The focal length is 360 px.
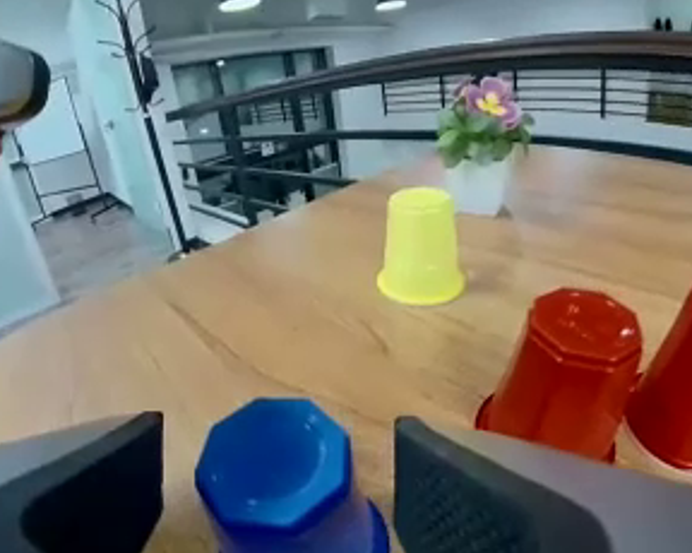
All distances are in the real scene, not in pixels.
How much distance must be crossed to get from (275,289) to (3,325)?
8.027 ft

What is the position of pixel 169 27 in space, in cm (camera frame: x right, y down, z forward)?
(-220.1, -326.7, 376.0)

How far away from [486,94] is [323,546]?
407mm

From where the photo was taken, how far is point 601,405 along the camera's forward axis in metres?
0.13

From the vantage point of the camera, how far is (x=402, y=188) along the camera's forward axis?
539 mm

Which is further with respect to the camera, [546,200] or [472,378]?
[546,200]

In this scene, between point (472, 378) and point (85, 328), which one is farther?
point (85, 328)

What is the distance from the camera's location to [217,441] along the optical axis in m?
0.10

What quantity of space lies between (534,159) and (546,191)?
0.17 metres

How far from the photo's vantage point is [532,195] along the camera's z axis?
0.46 meters

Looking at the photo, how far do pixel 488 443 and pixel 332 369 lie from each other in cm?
16.7

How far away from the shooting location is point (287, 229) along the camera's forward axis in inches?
17.80

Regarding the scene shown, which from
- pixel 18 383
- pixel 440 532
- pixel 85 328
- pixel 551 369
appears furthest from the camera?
pixel 85 328

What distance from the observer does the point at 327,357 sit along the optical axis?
249mm

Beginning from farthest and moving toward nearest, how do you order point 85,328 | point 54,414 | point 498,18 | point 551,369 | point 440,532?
point 498,18, point 85,328, point 54,414, point 551,369, point 440,532

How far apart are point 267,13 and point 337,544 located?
585.0 cm

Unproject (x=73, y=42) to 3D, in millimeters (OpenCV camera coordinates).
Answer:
(-2971, -2646, 2883)

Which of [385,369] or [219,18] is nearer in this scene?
[385,369]

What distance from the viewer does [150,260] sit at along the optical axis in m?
2.38

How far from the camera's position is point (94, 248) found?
2734 millimetres

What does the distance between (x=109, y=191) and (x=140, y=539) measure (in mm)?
4874

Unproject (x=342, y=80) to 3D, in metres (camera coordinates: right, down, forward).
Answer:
(0.005, -0.646, 1.117)

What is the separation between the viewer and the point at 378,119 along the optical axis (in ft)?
21.12
